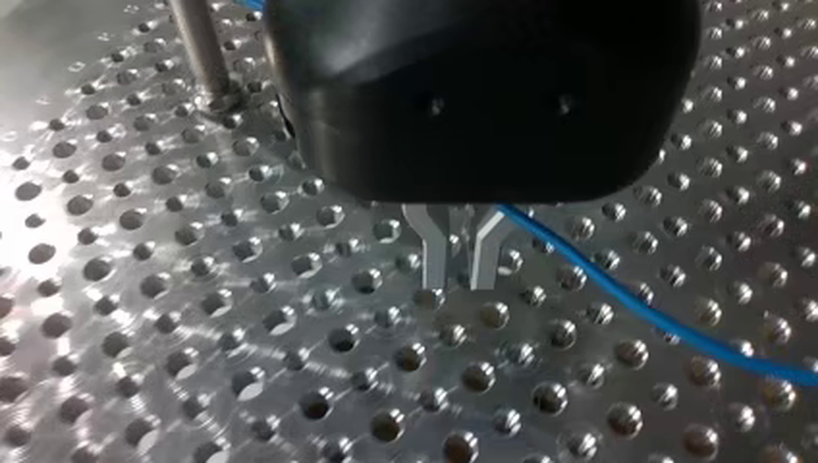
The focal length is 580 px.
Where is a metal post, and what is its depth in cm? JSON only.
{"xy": [199, 45], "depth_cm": 20.0}
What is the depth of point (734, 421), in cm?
15.9
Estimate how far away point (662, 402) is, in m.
0.162
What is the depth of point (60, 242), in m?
0.189
